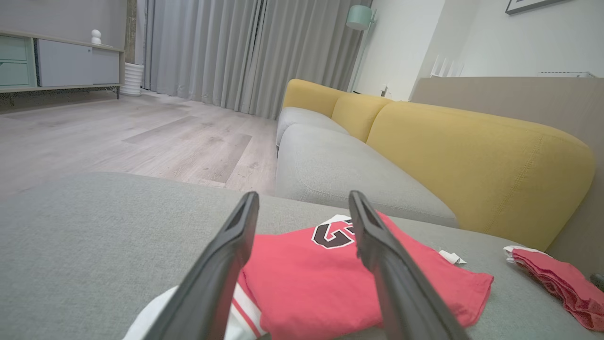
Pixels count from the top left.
Depth reading at the surface at (359, 211) in centimeters? Answer: around 9.1 cm
Figure out whether the surface at (334, 212) or the yellow backrest seen at (472, 156) is nearer the camera. Answer: the surface at (334, 212)
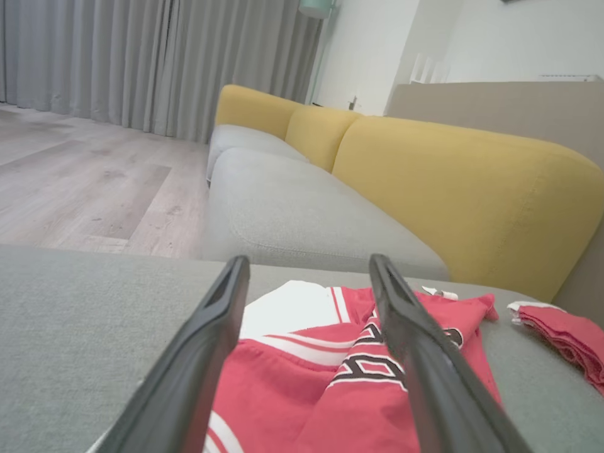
Depth reading at the yellow backrest seen at (458, 189) in centimeters? Answer: around 82.8 cm
Figure out whether the surface at (313, 128) or the surface at (356, 168) is nearer the camera. Answer: the surface at (356, 168)
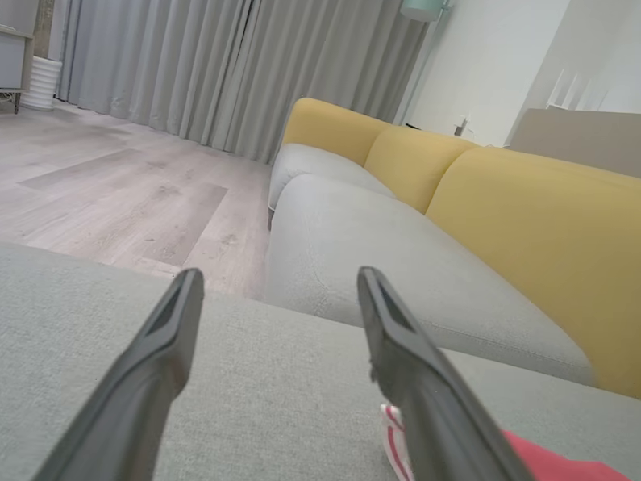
Depth reading at the surface at (65, 155) in centimeters? Answer: around 189.9 cm
Figure out whether the surface at (343, 206) or the surface at (574, 245) is nearer the camera. Answer: the surface at (574, 245)
